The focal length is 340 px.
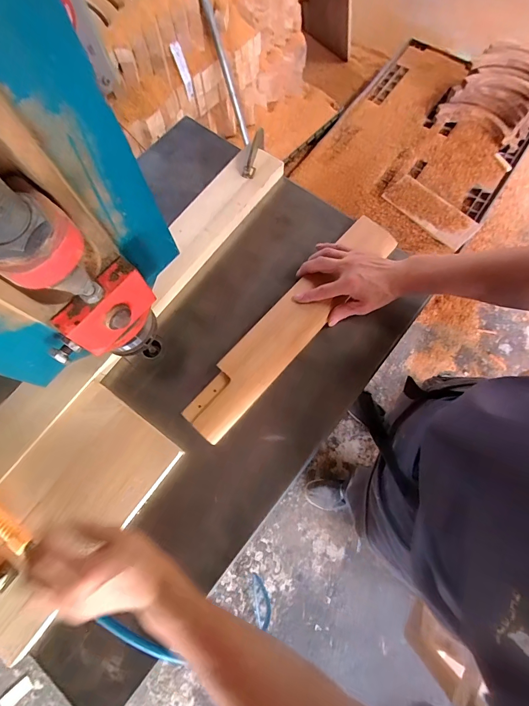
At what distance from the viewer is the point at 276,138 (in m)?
1.703

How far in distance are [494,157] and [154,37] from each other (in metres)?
1.536

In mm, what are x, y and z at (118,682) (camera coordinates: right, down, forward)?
(-187, 421, 433)

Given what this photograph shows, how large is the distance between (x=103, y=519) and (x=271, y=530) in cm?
99.5

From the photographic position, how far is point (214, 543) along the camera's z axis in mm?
465

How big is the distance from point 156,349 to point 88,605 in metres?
0.338

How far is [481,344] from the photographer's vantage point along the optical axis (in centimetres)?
150.5

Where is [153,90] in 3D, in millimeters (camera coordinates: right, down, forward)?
(-366, -867, 1122)

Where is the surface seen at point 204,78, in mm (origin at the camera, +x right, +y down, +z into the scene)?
(-212, -972, 1203)

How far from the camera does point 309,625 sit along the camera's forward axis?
1.224 meters

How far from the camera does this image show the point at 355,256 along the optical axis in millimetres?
518

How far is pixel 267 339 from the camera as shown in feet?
1.767

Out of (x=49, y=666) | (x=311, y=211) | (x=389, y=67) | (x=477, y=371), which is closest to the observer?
(x=49, y=666)

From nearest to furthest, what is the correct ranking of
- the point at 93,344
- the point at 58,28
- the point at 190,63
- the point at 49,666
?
the point at 58,28, the point at 93,344, the point at 49,666, the point at 190,63

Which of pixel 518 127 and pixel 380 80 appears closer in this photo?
pixel 518 127

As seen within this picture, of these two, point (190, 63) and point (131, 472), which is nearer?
point (131, 472)

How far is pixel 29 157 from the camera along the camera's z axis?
0.157 m

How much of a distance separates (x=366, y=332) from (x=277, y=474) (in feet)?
0.886

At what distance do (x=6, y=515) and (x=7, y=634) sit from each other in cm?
14.5

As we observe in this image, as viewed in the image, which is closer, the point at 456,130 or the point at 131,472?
the point at 131,472

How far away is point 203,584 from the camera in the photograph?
0.439m

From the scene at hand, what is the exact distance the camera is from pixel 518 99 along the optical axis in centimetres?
152.7

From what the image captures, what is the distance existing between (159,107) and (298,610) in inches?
72.45
